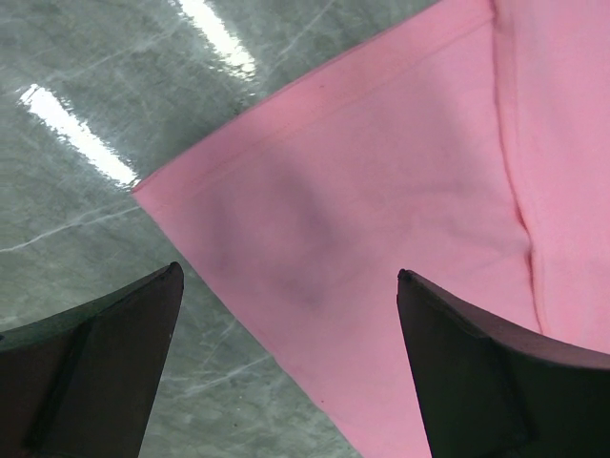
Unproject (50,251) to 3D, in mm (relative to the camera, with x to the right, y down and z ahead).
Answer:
(-135, 11, 197)

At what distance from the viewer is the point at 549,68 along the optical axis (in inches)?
9.15

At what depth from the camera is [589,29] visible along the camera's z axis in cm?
23.0

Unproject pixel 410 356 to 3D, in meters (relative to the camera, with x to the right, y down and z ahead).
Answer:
(0.038, 0.044, 0.132)

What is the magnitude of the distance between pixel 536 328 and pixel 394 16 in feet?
0.904

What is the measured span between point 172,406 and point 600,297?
0.363 metres

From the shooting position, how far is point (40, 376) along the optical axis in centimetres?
7.0

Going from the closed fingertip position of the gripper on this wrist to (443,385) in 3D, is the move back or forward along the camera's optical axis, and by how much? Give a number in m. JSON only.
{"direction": "back", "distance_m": 0.049}

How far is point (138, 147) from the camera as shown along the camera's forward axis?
0.190 m

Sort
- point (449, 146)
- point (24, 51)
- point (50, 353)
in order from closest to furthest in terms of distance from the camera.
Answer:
point (50, 353), point (24, 51), point (449, 146)

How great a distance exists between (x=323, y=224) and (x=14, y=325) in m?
0.184

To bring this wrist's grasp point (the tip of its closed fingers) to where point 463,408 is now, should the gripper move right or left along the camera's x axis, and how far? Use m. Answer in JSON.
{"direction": "right", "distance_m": 0.044}

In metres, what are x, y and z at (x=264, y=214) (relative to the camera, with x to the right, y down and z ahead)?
(-0.023, -0.010, 0.219)

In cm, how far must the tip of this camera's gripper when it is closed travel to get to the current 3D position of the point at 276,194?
7.9

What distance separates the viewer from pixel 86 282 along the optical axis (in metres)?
0.207

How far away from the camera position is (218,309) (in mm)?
234

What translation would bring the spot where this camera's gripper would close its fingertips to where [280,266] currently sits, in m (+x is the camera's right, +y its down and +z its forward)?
(-0.008, 0.004, 0.085)

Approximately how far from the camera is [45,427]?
0.072 meters

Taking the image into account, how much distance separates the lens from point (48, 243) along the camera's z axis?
19.5 cm

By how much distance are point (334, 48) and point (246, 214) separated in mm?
102

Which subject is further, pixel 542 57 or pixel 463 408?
pixel 542 57

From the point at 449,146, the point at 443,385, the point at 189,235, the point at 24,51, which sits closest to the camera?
the point at 443,385

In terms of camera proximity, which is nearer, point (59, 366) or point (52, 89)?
point (59, 366)

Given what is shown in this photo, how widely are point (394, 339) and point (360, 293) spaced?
0.174 ft

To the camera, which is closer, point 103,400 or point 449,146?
point 103,400

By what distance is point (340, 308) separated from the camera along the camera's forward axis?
10.11 inches

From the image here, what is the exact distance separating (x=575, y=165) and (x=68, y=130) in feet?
1.054
